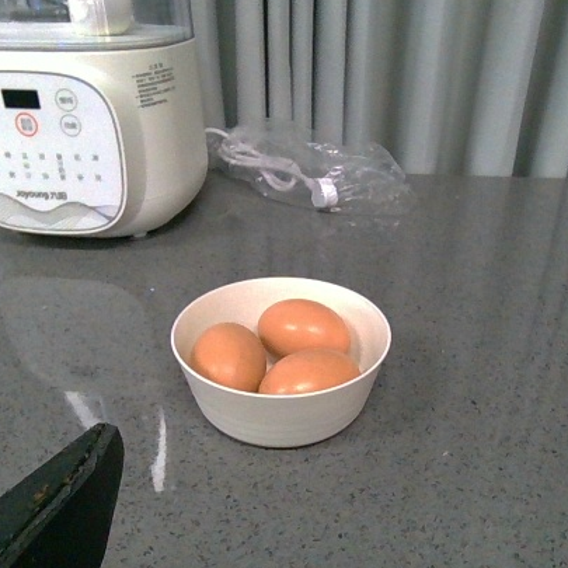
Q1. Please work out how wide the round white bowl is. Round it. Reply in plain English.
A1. roughly 4 inches

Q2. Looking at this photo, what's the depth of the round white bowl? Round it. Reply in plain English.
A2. Close to 11 inches.

